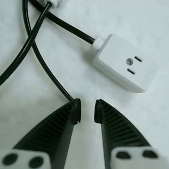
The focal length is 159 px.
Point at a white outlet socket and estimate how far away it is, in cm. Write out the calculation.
Pixel: (124, 67)
Endpoints: (100, 47), (151, 81)
Apparent size = √((151 - 100)² + (81 - 47)²) = 61 px
Physical size ≈ 5.6 cm
Depth = focal length · physical size / apparent size = 159 · 5.6 / 61 = 14.6 cm
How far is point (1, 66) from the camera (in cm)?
15.2
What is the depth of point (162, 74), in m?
0.180
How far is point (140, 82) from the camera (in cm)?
14.6
